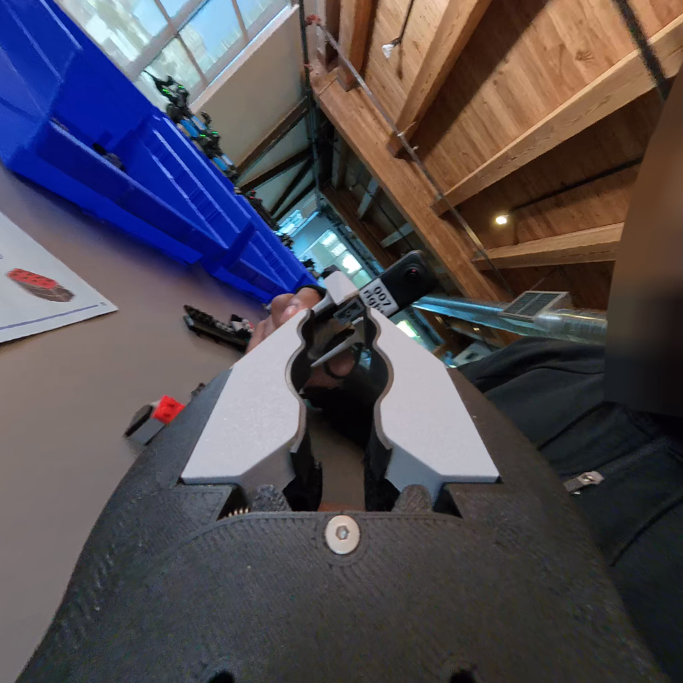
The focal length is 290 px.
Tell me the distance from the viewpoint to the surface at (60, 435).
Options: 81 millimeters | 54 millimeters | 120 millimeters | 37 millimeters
120 millimeters
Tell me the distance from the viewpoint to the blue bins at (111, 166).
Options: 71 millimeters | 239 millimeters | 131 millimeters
239 millimeters
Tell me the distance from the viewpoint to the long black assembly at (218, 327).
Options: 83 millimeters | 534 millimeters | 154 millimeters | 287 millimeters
287 millimeters
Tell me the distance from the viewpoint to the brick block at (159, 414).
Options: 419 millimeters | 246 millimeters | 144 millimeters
144 millimeters
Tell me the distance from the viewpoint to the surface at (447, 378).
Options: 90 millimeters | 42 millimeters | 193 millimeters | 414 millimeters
90 millimeters
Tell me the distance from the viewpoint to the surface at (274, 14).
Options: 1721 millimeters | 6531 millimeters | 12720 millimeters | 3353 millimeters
3353 millimeters
